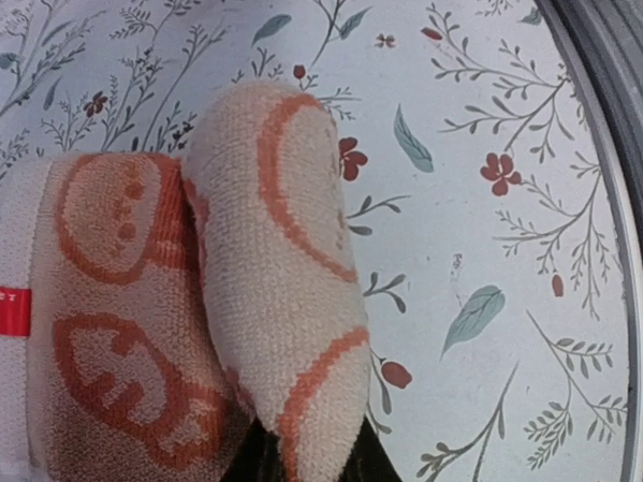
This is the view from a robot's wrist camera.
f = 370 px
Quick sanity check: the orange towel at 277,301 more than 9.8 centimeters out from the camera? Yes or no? No.
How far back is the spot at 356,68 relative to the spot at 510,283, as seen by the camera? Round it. The gap is 3 centimeters.
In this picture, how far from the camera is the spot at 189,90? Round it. 14 centimeters from the camera.
